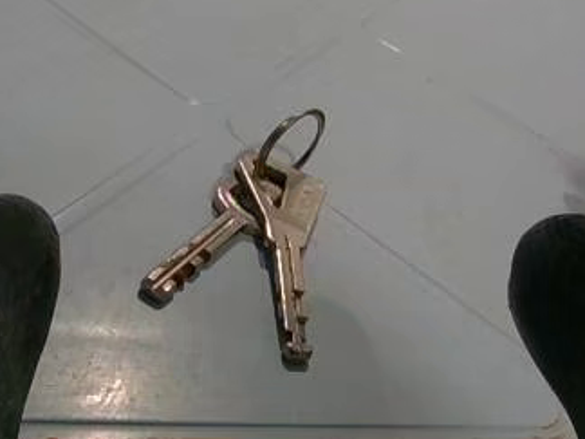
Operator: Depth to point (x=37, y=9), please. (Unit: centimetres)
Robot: approximately 22.3 centimetres
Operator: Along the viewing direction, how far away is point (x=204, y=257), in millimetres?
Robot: approximately 157 millimetres
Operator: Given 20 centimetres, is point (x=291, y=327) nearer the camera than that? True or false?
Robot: true
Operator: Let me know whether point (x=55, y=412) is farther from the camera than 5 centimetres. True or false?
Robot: true
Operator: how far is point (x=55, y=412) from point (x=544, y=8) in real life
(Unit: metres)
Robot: approximately 0.359 metres
